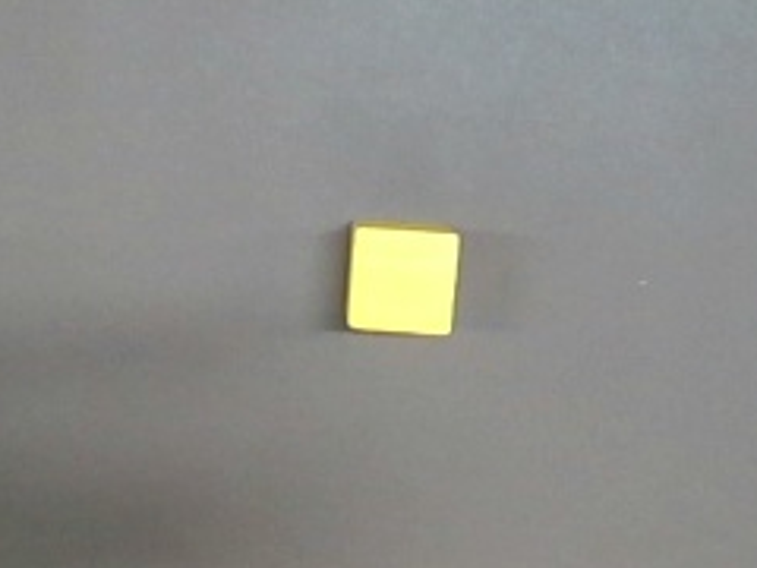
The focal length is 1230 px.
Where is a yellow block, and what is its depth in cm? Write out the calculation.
Location: (402, 263)
Edge pixels: (400, 331), (406, 224)
Size in the image = √((406 - 400)² + (331 - 224)²) = 107 px
True size ≈ 5.1 cm
Depth = focal length × true size / size in the image = 1230 × 5.1 / 107 = 58.6 cm
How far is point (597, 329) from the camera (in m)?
0.631
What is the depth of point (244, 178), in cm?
61.9
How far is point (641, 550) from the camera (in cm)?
65.4
